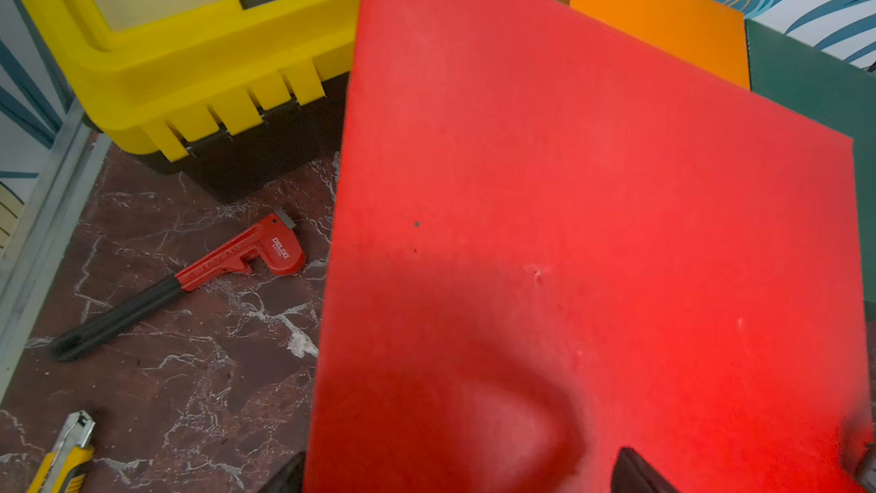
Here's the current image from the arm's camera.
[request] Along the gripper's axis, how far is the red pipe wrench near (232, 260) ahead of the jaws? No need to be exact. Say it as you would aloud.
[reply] two hundred forty-two millimetres
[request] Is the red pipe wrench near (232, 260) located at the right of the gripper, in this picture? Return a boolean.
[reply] false
